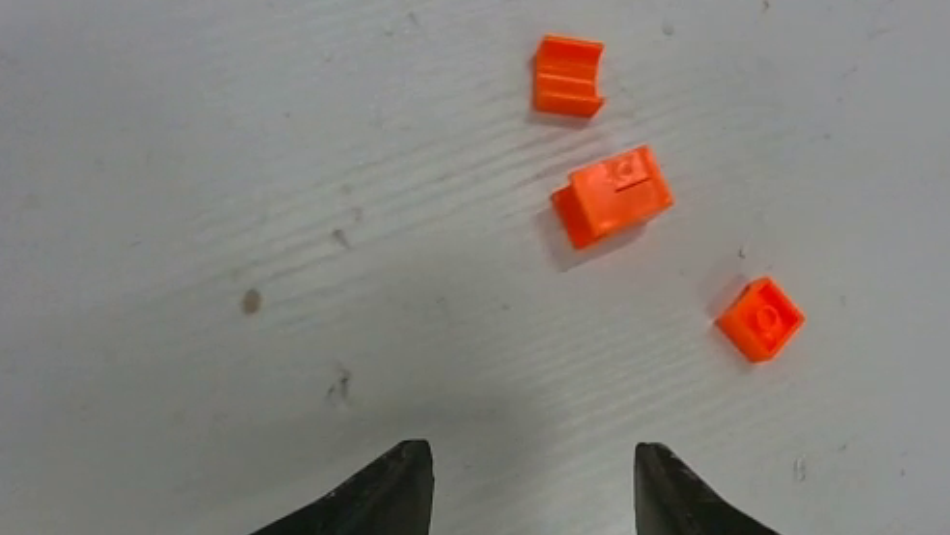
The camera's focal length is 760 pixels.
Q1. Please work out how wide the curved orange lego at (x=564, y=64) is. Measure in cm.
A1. 1.6 centimetres.

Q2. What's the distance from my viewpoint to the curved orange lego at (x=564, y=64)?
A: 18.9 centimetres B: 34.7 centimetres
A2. A: 18.9 centimetres

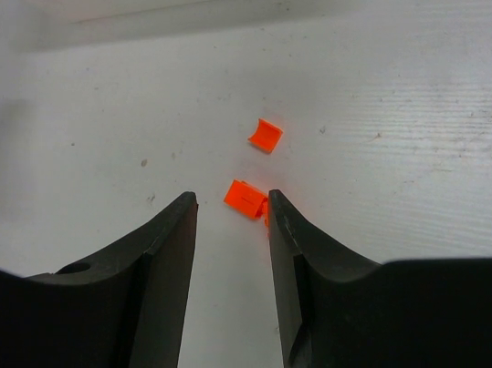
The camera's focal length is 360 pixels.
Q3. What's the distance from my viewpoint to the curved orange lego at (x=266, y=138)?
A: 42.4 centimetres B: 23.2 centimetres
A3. B: 23.2 centimetres

